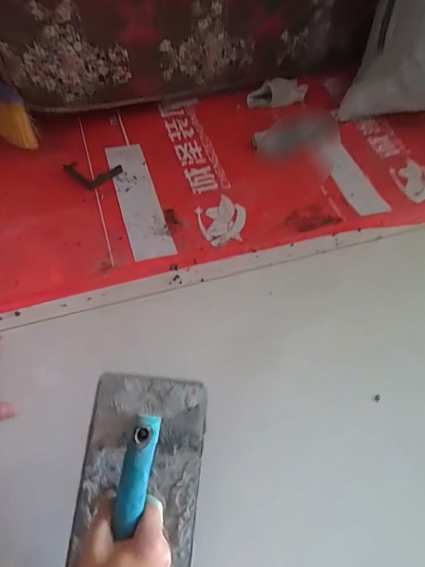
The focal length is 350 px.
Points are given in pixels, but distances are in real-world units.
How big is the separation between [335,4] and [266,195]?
52.2 cm

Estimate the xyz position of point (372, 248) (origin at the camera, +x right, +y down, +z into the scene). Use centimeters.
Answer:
(32.9, -7.3, 72.7)

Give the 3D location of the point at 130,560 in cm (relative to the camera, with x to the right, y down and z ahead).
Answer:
(-7.9, 26.7, 34.0)

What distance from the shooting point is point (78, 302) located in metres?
0.631

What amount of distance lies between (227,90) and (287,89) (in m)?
0.151

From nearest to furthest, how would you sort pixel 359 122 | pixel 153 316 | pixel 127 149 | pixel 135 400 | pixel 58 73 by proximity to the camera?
pixel 135 400, pixel 153 316, pixel 58 73, pixel 127 149, pixel 359 122

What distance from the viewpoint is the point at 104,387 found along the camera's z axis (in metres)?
0.459

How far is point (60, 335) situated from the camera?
60.1 centimetres

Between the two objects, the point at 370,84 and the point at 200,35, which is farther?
the point at 370,84

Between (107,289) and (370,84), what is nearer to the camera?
(107,289)

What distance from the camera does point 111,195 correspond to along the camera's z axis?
2.481 feet

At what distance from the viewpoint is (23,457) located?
0.516 metres

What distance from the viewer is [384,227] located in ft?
2.469

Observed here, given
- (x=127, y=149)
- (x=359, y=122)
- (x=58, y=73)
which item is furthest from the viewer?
(x=359, y=122)

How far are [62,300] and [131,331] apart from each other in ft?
0.452

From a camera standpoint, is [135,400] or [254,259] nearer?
[135,400]

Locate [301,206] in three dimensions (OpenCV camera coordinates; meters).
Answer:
(0.190, -0.164, 0.754)

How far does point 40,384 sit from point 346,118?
0.907 meters

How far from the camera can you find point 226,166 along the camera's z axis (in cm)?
80.0

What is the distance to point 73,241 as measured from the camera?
695 millimetres

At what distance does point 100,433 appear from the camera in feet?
1.453

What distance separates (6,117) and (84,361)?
543mm

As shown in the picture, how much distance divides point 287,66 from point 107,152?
0.506 metres
